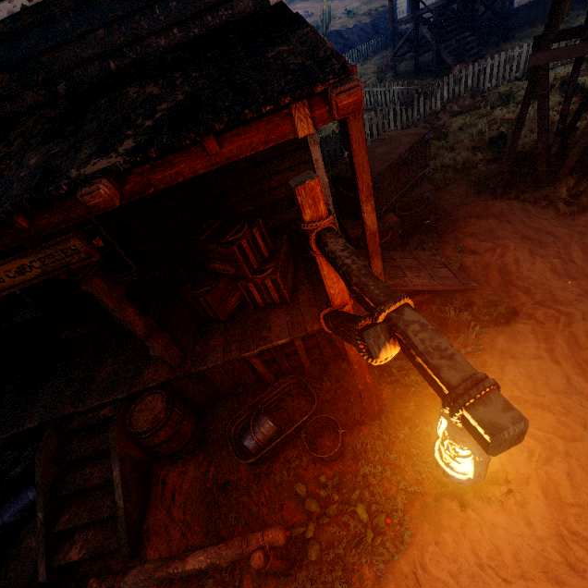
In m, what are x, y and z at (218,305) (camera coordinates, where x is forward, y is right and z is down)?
(4.55, -1.16, 0.18)

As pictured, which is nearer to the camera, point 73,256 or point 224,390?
point 73,256

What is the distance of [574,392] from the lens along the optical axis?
3531mm

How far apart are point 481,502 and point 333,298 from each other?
2.78 meters

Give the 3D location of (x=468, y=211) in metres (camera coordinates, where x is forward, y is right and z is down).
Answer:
(6.27, 3.69, -1.75)

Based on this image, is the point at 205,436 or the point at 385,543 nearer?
the point at 385,543

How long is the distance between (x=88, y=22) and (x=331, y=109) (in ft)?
10.4

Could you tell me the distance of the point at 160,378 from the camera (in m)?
4.30

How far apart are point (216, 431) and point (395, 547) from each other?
275cm

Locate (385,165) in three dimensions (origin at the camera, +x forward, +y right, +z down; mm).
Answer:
(5359, 1667, -2337)

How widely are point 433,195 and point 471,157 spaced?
3308 mm

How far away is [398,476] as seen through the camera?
3.45 meters

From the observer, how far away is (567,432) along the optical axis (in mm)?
3281

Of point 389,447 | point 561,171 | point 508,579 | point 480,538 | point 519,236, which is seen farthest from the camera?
point 561,171

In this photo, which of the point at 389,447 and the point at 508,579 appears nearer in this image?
the point at 508,579

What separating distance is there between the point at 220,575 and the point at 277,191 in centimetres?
504

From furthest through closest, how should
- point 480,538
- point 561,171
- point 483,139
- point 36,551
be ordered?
point 483,139 > point 561,171 > point 36,551 > point 480,538

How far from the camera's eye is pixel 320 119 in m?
2.34

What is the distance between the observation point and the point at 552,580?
2.60 m

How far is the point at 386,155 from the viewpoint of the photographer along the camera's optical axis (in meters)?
5.62

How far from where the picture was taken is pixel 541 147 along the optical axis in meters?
5.78

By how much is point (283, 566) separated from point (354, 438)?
1540 mm

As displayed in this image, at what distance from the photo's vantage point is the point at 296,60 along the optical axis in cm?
229
